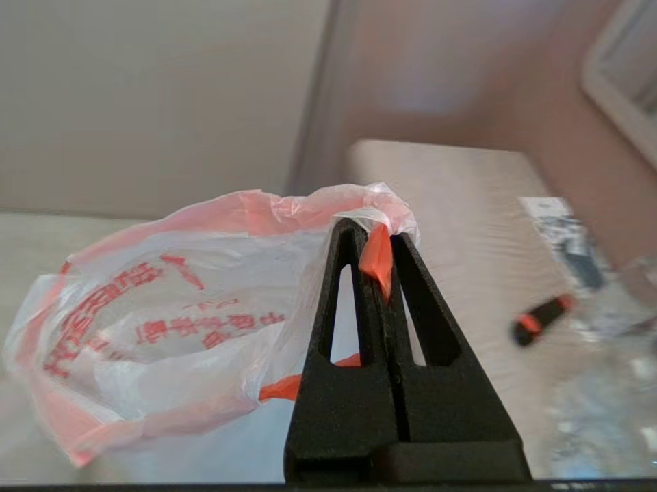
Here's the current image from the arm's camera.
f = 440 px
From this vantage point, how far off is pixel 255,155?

I'd estimate 93.0 cm.

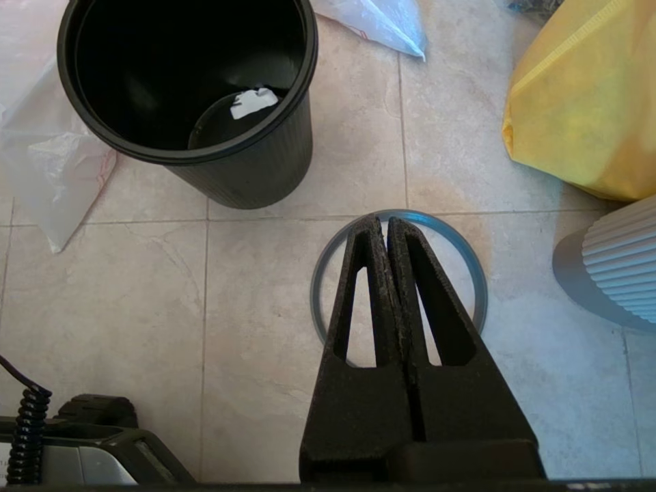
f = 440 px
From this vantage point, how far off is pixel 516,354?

I'd estimate 61.7 cm.

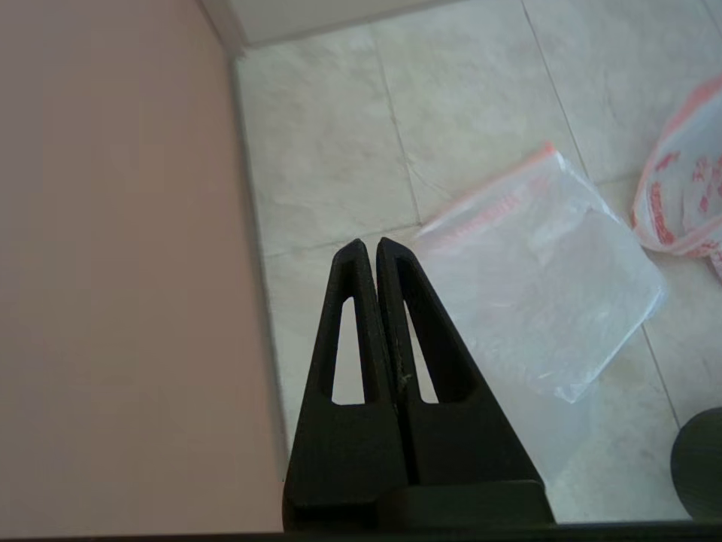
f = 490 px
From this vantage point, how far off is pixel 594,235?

I'd estimate 75.1 cm.

